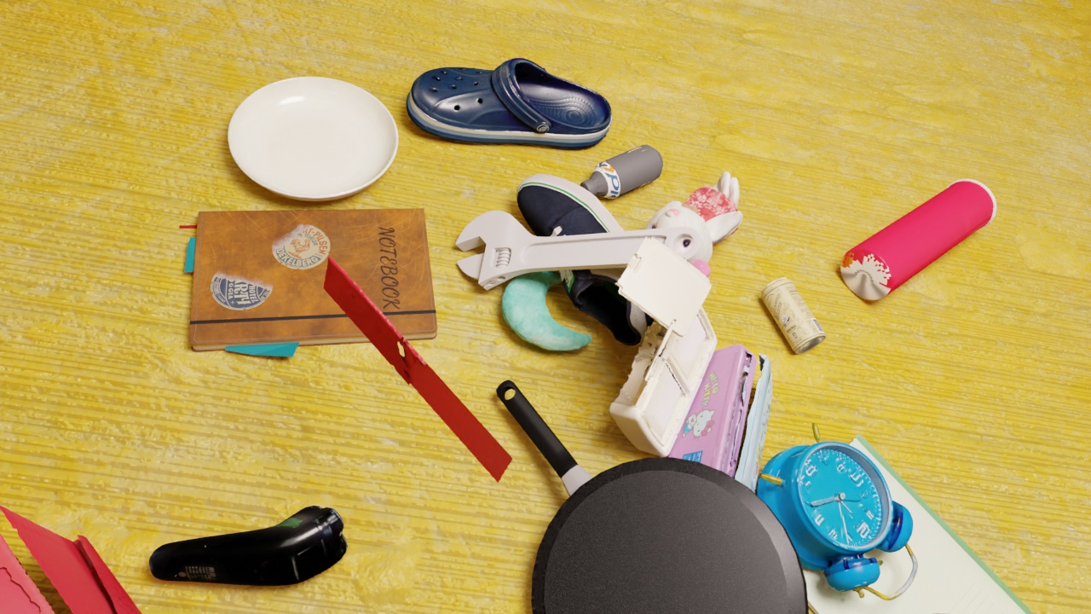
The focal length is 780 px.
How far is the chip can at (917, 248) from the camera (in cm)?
95.2
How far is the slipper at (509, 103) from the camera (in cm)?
94.2
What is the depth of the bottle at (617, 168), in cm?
93.3
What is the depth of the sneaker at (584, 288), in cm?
82.3
